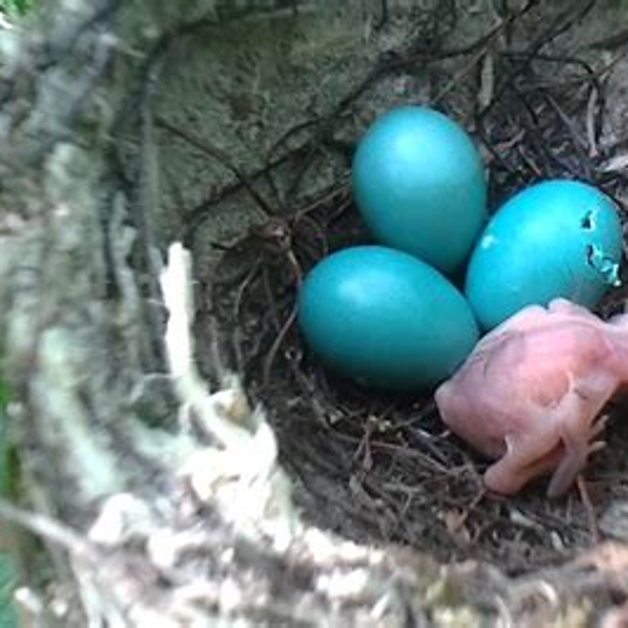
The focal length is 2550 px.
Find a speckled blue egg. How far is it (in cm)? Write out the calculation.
Pixel: (386, 319)
Edges: (301, 291), (471, 350)
Apparent size = sqrt((471 - 301)**2 + (350 - 291)**2) = 180 px
True size ~ 2.6 cm
Depth = focal length * true size / apparent size = 2550 * 2.6 / 180 = 36.8 cm
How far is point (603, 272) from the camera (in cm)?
37.9
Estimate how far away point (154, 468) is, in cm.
30.4
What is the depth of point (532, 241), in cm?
37.6
